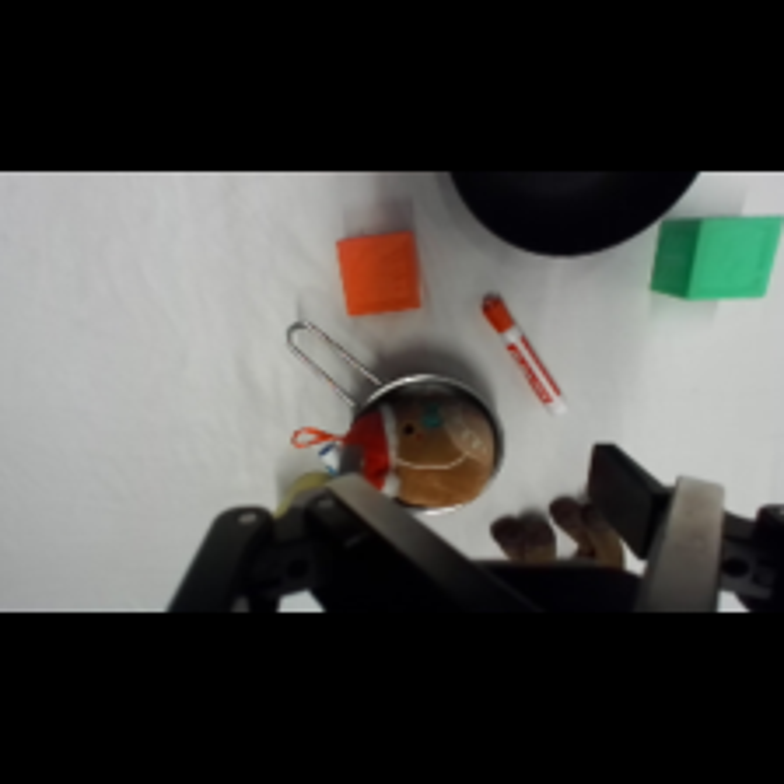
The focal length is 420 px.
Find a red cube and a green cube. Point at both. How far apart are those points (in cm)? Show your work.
Red cube: at (379, 274), depth ≈ 30.9 cm
Green cube: at (715, 257), depth ≈ 28.7 cm
Offset across the image ≈ 22.8 cm
Depth offset = 30.9 - 28.7 = 2.2 cm
Total distance = √(offset across the image² + depth offset²) = √(22.8² + 2.2²) = 22.9 cm
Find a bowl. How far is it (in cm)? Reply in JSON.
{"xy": [568, 208], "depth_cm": 32.4}
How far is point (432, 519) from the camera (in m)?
0.44
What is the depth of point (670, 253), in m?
0.32
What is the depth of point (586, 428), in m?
0.40
